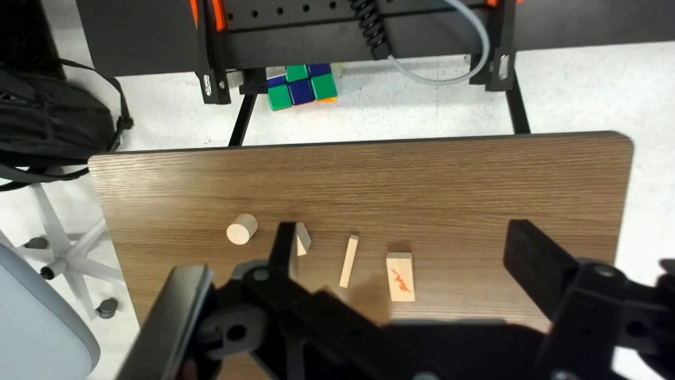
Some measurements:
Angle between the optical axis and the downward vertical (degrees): 27
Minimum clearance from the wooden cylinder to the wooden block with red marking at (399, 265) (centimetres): 16
